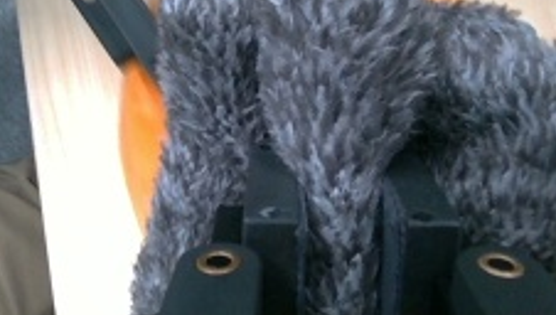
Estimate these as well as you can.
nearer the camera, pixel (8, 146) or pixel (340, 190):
pixel (340, 190)
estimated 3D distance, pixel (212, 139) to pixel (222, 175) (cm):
0.6
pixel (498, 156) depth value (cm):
8.2
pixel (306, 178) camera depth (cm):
7.8
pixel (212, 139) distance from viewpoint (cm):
8.6
